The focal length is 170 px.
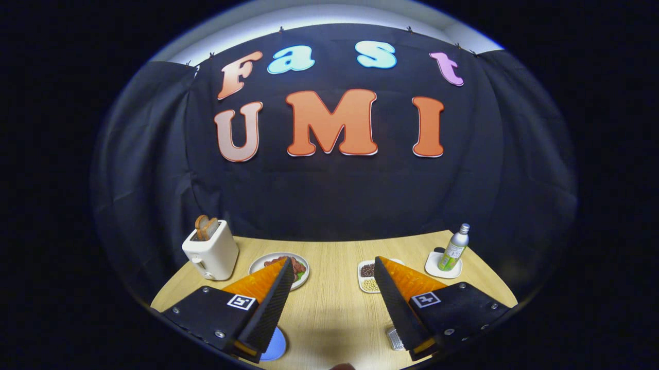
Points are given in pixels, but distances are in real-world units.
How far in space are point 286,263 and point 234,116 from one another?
786 mm

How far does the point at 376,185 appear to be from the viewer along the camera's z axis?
0.667 meters

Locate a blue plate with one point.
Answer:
[275, 345]

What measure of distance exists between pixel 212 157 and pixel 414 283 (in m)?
0.961

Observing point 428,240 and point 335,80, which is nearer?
point 335,80

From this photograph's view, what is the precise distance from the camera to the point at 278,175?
69.2 cm

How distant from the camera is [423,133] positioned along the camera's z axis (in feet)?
1.848

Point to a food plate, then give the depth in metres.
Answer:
(301, 267), 0.486 metres

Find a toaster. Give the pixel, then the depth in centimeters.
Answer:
(211, 252), 35.7 centimeters

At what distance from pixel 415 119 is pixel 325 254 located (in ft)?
2.255

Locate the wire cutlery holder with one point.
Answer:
(394, 339)

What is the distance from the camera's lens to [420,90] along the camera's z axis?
49.5cm

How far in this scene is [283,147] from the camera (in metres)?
0.640

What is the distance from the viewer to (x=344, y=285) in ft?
1.373

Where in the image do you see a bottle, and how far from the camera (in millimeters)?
(453, 249), 370 millimeters

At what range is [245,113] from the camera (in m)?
0.592

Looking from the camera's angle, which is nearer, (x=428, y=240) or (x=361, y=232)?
(x=428, y=240)

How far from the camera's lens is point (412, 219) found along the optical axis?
713 millimetres

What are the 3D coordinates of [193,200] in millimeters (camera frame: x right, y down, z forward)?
(-816, 59, 730)

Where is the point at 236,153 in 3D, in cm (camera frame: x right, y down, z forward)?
(-45.3, -20.5, 67.4)

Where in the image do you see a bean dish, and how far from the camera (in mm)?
[366, 277], 430 mm

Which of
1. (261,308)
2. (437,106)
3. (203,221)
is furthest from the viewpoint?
(437,106)

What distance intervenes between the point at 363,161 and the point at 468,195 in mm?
575
